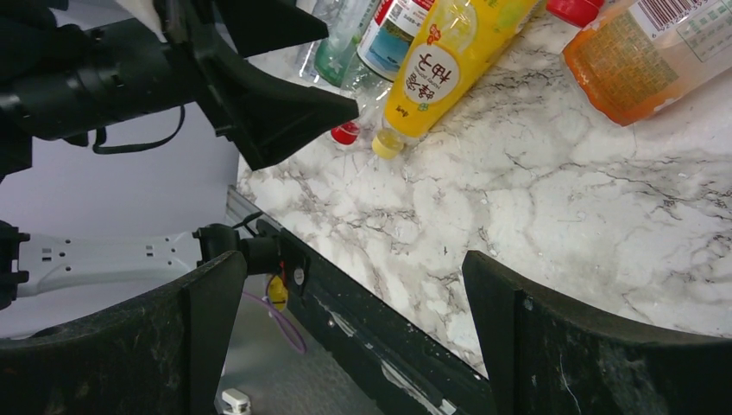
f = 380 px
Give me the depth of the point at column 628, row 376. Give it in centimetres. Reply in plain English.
Approximately 6 cm.
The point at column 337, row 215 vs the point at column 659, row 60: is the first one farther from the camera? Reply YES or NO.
YES
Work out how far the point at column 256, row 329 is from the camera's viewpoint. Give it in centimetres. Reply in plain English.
The point at column 256, row 329 sits about 75 cm away.
